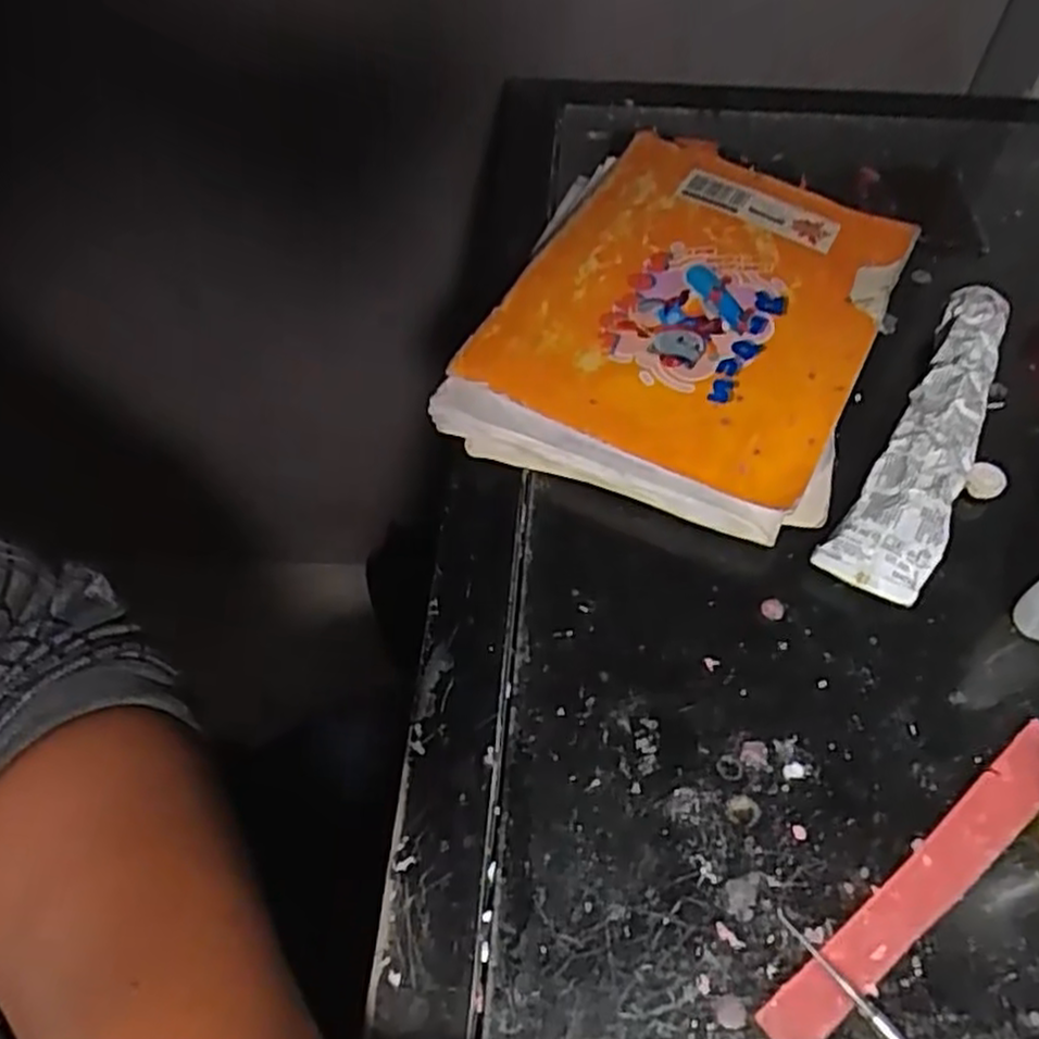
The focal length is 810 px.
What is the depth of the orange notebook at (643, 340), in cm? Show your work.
Edges: (435, 392), (826, 519)
True size ≈ 20.2 cm
Size in pixels = √((826 − 435)² + (519 − 392)²) = 411 px
Distance = focal length × true size / size in pixels = 810 × 20.2 / 411 = 39.8 cm
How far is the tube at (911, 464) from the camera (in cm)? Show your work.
Edges: (1009, 304), (856, 588)
True size ≈ 14.0 cm
Size in pixels = √((1009 − 856)² + (588 − 304)²) = 323 px
Distance = focal length × true size / size in pixels = 810 × 14.0 / 323 = 35.1 cm
